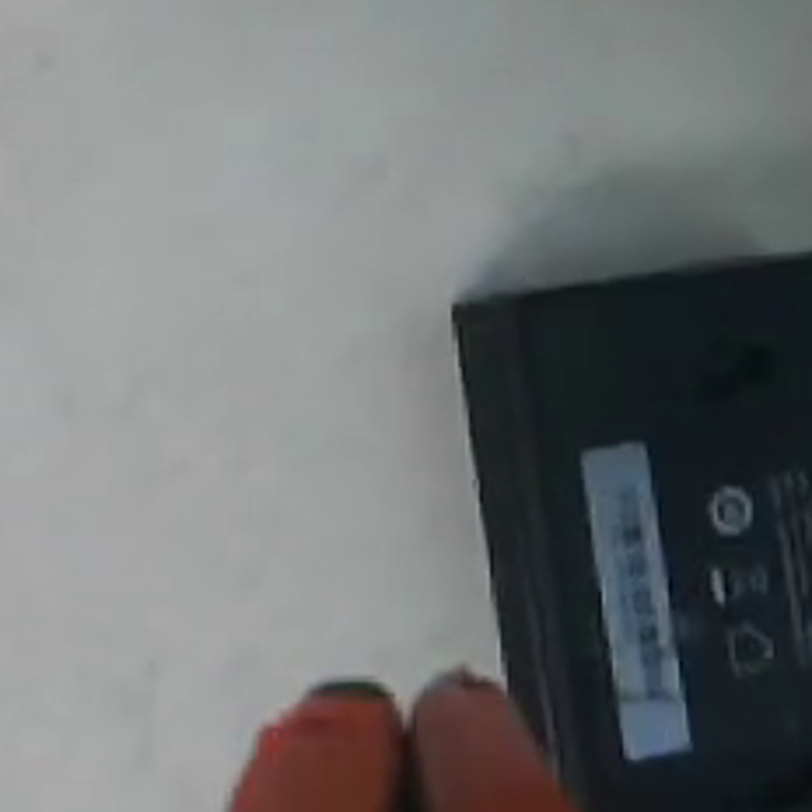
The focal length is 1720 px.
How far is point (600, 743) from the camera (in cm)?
21.3
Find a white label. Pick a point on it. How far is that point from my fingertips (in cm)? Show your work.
Where the fingertips would meet: pixel (414, 804), depth ≈ 12.0 cm
White label: pixel (617, 474), depth ≈ 21.5 cm
Ahead = object depth - fingertip depth = 21.5 - 12.0 = 9.5 cm
Right of the fingertips ≈ 2.7 cm
Down from the fingertips ≈ -1.6 cm
Distance = √(ahead² + right² + down²) = √(9.5² + 2.7² + (-1.6)²) = 10.0 cm
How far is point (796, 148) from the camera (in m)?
0.250
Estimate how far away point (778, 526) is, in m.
0.220
